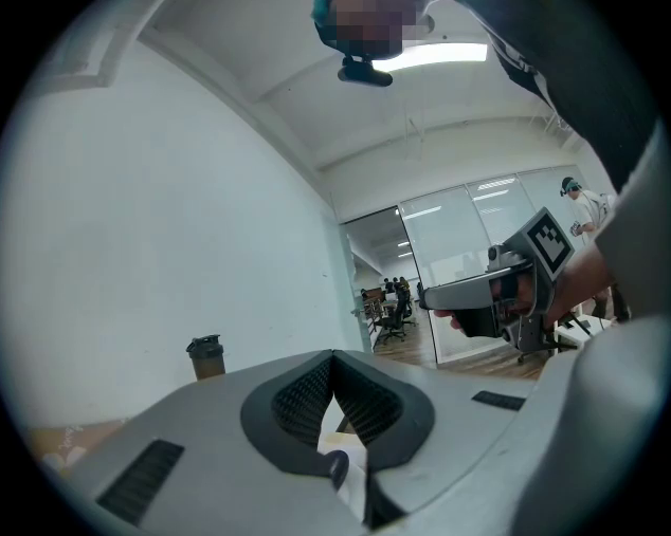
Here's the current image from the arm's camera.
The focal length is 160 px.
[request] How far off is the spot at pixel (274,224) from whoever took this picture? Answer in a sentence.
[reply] The depth is 1.01 metres.
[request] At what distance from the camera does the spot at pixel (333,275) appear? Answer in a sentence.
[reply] I'd estimate 1.77 metres.
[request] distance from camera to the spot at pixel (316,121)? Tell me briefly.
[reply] About 1.77 metres from the camera.
